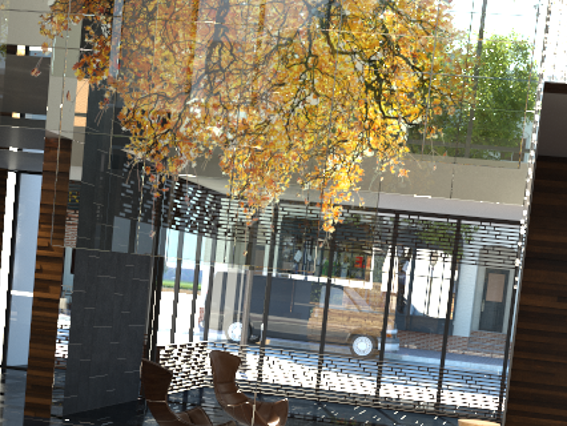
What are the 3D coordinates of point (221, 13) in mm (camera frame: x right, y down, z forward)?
(-293, -925, 5751)

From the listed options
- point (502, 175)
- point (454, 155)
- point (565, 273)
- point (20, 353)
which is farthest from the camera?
point (20, 353)

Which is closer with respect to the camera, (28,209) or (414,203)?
(414,203)

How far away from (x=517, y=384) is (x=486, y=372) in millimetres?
2941

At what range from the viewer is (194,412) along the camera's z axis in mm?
6569

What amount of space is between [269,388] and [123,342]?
91 cm

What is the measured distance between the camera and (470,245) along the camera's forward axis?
20.7ft

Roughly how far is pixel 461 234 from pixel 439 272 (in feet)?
0.76

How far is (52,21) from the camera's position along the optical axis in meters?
5.94

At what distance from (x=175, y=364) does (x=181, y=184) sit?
1345 millimetres

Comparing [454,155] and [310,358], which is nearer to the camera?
[454,155]

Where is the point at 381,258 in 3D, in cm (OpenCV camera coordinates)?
(54, 26, 641)

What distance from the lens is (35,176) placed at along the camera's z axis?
1675 cm

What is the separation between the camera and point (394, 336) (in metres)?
6.36

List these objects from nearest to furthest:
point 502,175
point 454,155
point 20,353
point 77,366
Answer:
point 454,155, point 502,175, point 77,366, point 20,353

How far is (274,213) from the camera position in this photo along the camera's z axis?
561 cm

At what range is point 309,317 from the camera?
21.2 feet

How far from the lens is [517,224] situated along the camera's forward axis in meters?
6.26

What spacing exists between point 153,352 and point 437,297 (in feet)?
5.48

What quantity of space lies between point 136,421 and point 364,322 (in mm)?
1464

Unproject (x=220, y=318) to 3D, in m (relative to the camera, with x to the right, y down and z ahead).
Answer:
(-0.36, 0.61, 6.58)

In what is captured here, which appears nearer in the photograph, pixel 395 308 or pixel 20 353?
pixel 395 308

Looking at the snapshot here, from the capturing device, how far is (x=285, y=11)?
5683 millimetres
